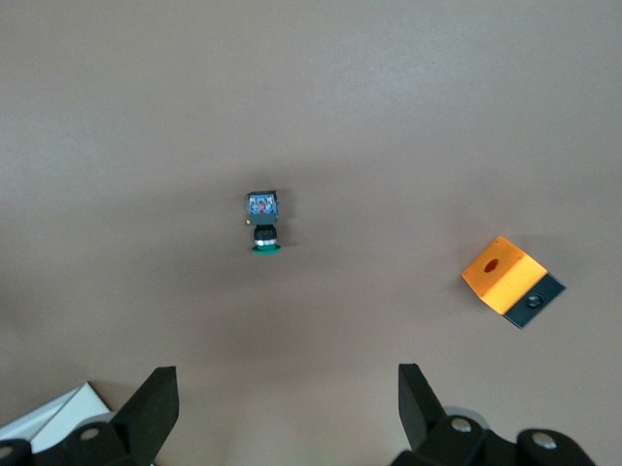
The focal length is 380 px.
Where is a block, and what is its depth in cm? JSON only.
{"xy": [503, 276], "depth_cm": 42.2}
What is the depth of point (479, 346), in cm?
53.0
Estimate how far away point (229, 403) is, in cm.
58.5
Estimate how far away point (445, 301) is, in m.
0.512
